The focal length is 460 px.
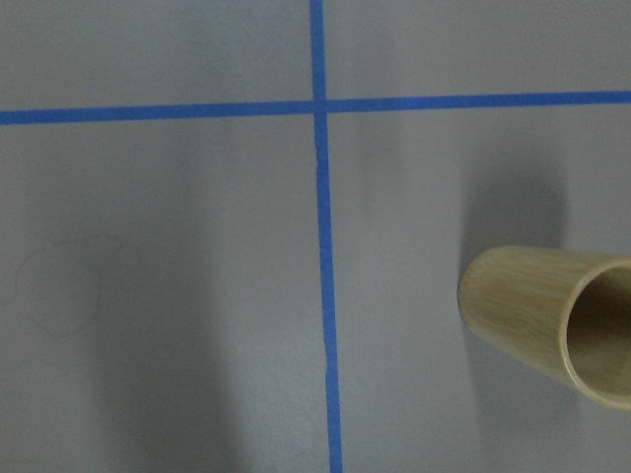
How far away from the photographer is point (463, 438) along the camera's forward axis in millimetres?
359

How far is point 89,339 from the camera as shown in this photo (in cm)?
33.6

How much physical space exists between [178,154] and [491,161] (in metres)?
0.238

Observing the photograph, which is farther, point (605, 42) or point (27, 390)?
point (605, 42)

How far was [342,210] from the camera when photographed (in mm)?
347

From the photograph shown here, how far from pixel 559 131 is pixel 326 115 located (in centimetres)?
18.3

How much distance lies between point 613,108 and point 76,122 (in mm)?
411

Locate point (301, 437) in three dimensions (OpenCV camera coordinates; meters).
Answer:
(-0.012, 0.155, 0.350)

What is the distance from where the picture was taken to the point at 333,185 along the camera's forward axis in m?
0.346

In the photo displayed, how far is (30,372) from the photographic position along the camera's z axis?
1.096ft

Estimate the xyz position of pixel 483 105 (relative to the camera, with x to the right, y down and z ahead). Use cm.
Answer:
(12.9, -10.0, 35.2)

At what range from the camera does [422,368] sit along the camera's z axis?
355 mm

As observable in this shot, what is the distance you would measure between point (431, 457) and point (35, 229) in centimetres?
34.6

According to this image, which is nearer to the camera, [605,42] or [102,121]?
[102,121]

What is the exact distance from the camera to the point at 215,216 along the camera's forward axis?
1.116ft

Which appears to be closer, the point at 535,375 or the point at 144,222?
the point at 144,222

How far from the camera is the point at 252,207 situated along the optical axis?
1.122ft

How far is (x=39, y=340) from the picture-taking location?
0.334 metres

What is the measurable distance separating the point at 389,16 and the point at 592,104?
174mm

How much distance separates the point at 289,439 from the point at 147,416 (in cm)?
10.8

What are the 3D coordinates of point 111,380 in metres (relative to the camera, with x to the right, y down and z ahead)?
(-0.152, 0.108, 0.338)
